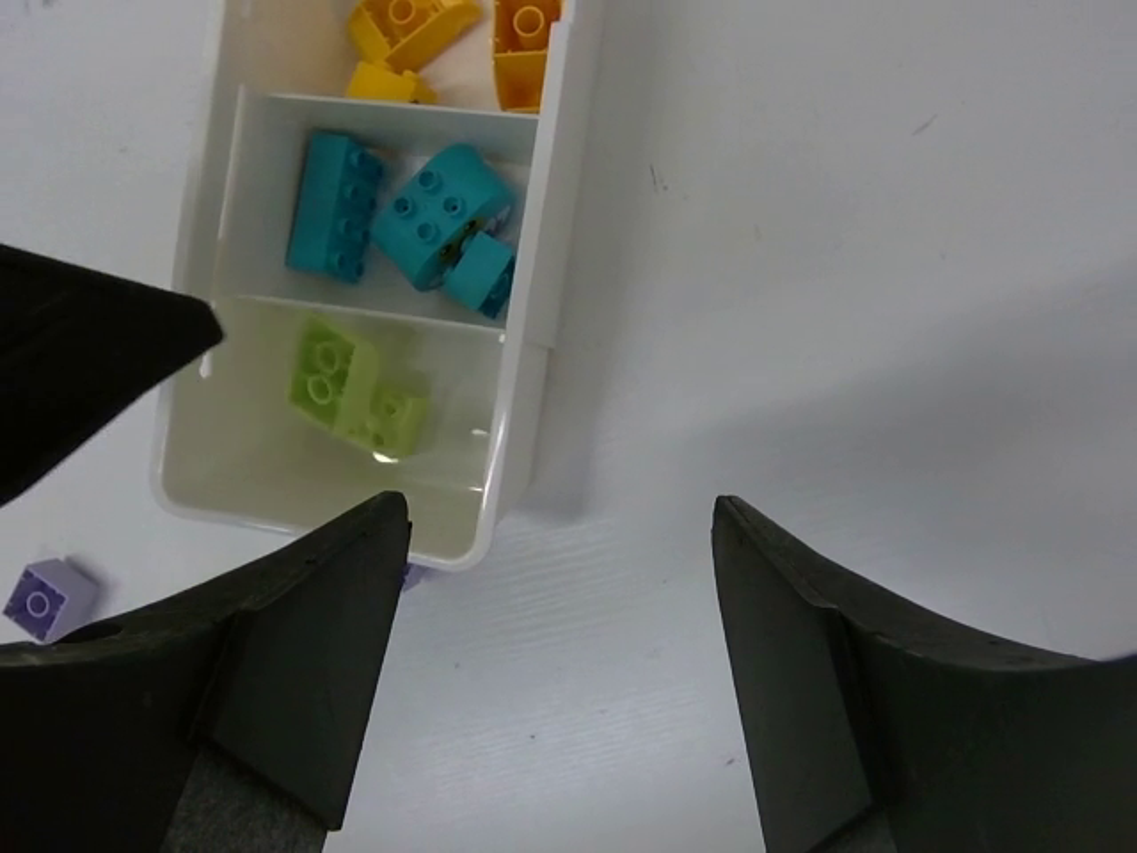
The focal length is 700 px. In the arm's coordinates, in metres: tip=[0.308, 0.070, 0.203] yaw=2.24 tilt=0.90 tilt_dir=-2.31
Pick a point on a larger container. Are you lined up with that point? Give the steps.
Larger container: at (238, 461)
Spot straight below the gripper: (652, 465)
Gap right in the picture ≈ -0.179 m
Gap up in the picture ≈ 0.001 m
Picture right, in the arm's axes = (cos(yaw), sin(yaw)) = (cos(2.24), sin(2.24)) = (-0.620, 0.784)
Picture up, in the arm's axes = (-sin(yaw), cos(yaw)) = (-0.784, -0.620)
Move = gap right · picture right + gap up · picture up = -0.179 · (-0.620, 0.784) + 0.001 · (-0.784, -0.620) = (0.110, -0.141) m
Goal = tip + move = (0.308, 0.070) + (0.110, -0.141) = (0.418, -0.071) m
Length of the move = √(0.110² + (-0.141)²) = 0.179 m
Lined up (within 0.02 m)? 0.179 ≥ 0.02, so no
